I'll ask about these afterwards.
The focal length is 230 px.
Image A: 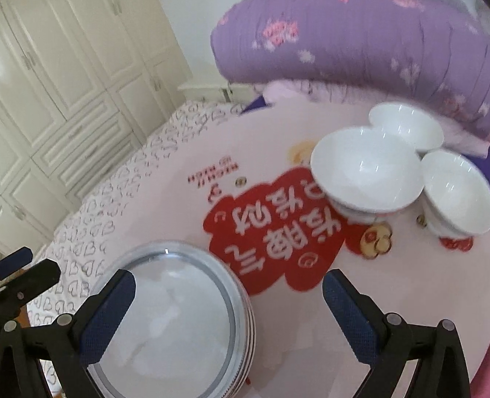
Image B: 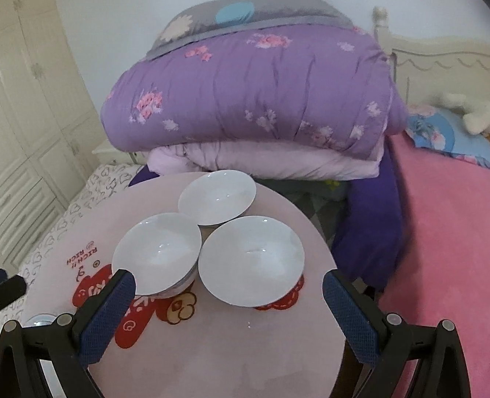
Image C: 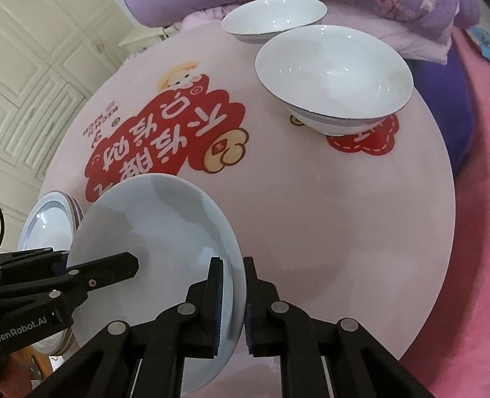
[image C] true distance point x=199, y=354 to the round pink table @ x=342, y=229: 123 mm
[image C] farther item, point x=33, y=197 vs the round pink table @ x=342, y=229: point x=33, y=197
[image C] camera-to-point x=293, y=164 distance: 176 mm
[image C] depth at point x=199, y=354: 60 mm
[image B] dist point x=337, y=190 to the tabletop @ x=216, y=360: 662 mm
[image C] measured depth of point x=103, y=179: 241 mm
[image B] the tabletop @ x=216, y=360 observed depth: 206 mm
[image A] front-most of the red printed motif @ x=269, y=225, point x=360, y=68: the red printed motif @ x=269, y=225
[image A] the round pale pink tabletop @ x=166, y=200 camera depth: 355 mm
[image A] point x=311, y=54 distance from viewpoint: 487 mm
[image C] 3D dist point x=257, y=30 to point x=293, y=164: 176 mm
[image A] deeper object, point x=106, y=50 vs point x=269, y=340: point x=106, y=50
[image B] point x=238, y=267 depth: 267 mm
